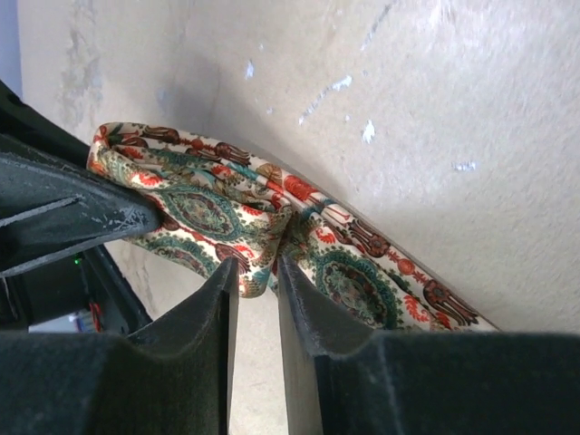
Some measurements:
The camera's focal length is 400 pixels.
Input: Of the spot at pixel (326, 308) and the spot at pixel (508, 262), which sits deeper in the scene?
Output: The spot at pixel (508, 262) is farther.
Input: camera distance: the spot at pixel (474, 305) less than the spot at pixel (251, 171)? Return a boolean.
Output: true
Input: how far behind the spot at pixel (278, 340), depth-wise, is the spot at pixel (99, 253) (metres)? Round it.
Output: Around 0.17m deeper.
